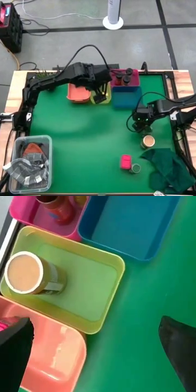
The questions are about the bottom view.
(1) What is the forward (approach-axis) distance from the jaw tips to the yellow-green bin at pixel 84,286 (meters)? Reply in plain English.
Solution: Measured along the approach axis, the fingertips are short of the yellow-green bin at pixel 84,286 by 0.222 m.
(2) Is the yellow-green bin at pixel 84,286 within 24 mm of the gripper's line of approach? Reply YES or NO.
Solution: NO
